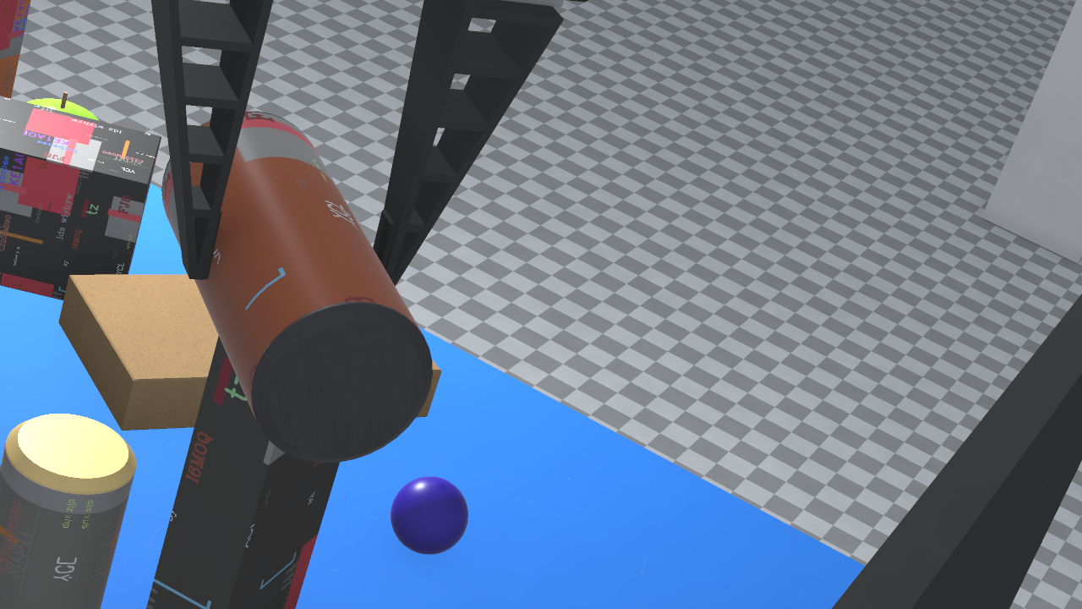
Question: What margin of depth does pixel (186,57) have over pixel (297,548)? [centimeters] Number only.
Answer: 220

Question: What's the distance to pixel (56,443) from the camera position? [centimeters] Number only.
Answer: 91

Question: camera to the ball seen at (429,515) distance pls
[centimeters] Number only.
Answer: 114

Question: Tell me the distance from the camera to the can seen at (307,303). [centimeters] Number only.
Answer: 63

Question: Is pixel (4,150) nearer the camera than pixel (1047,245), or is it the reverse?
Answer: pixel (4,150)

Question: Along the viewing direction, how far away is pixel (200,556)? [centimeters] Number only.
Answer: 99

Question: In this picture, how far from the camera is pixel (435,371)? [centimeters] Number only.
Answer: 126

